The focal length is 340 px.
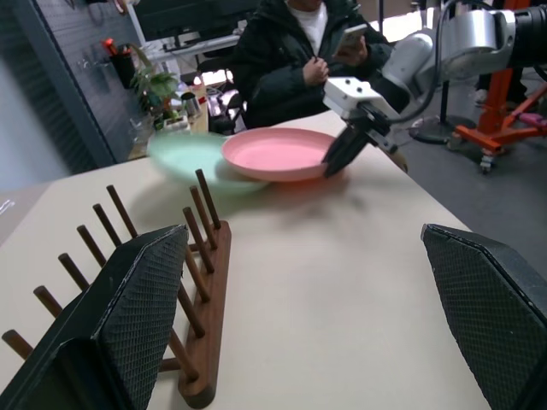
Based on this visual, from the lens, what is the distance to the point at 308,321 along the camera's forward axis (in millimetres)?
284

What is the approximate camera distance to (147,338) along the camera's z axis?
0.240 feet

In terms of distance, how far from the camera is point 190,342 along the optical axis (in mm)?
268

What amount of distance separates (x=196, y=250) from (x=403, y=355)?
239 mm

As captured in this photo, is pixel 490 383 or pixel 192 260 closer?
pixel 490 383

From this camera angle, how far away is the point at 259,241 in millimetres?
390

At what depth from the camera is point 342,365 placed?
246 millimetres

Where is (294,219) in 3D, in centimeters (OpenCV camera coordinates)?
(2.7, 1.4, 41.3)

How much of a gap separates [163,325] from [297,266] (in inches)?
10.56

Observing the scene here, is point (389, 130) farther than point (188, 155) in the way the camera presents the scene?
No

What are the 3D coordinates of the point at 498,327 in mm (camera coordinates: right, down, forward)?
(47, 25, 69)

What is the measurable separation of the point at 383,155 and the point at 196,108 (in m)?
0.980

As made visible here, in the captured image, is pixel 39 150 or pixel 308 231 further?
pixel 39 150

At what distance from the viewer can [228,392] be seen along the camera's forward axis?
0.246 m

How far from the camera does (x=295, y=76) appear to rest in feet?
3.530

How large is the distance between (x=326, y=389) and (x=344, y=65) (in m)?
1.121

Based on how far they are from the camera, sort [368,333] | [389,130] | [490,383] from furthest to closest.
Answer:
[389,130] → [368,333] → [490,383]

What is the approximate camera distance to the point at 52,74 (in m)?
0.906

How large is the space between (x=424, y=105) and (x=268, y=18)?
2.810 feet

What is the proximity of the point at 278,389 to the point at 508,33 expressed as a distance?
1.331ft

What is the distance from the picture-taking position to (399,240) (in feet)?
1.138

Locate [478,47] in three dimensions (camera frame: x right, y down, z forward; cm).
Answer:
(21.3, -16.8, 34.4)

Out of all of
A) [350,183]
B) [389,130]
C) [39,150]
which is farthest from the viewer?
[39,150]
